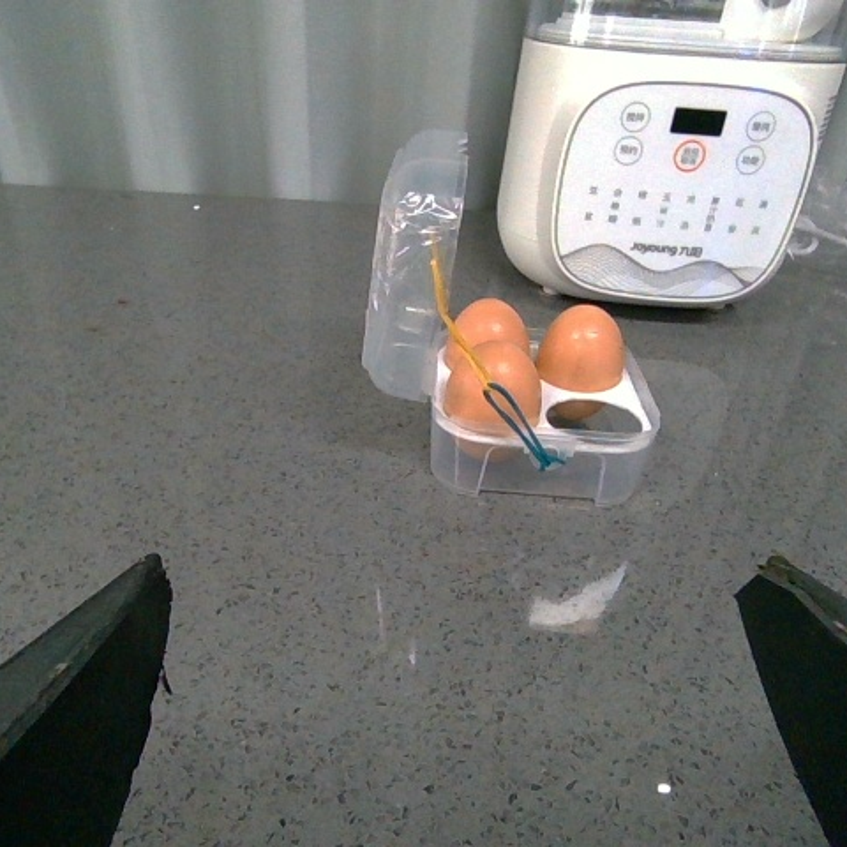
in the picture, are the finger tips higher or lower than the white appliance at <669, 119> lower
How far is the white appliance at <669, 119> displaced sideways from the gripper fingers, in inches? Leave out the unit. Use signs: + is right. +6.2
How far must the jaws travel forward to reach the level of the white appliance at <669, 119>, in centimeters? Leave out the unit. 37.9
